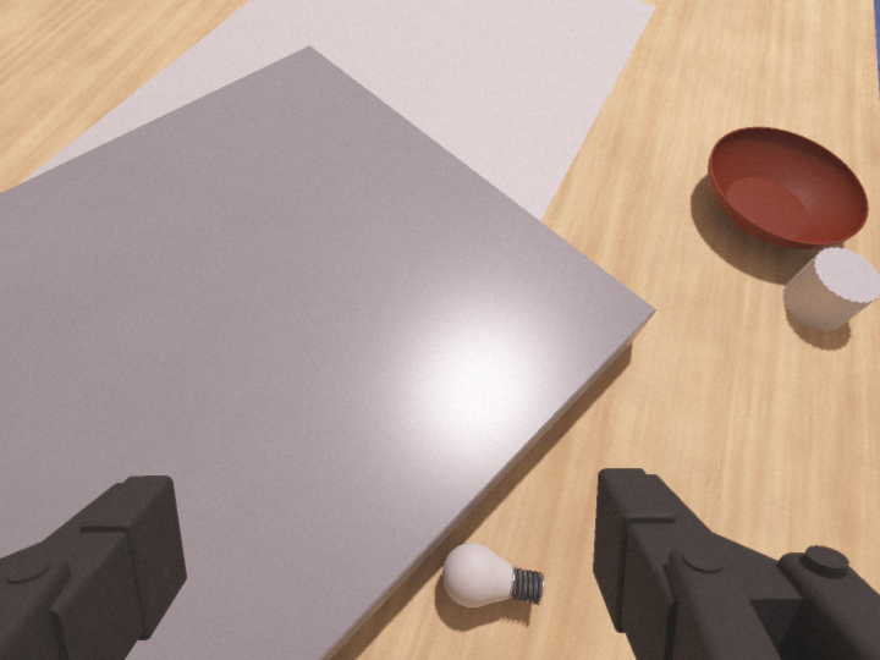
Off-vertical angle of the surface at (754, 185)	90°
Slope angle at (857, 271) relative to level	0°
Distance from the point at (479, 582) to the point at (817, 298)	9 inches
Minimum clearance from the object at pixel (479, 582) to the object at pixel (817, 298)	8 inches
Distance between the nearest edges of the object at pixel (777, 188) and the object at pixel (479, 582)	8 inches
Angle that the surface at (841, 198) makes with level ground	49°
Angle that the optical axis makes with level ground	59°
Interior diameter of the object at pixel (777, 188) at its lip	3 inches
